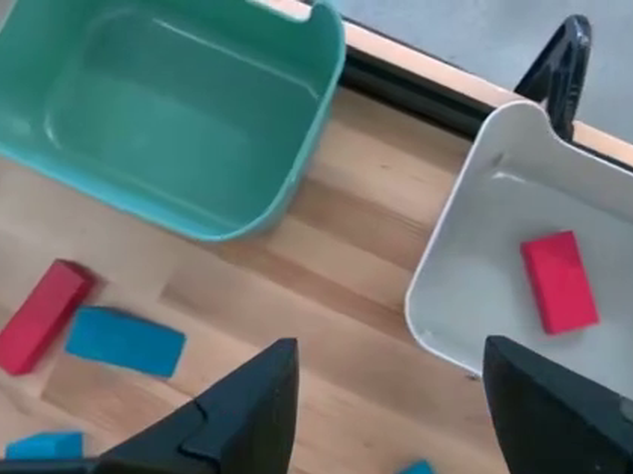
To fit around the red block at (550, 254), the fingers should spread 3.4cm.
The physical length of the red block at (550, 254) comes to roughly 6.0cm.
The real-world distance between the teal bin at (154, 98) and the red block at (550, 254) is approximately 28.4cm.
The estimated depth of the teal bin from the camera is 33.7cm.
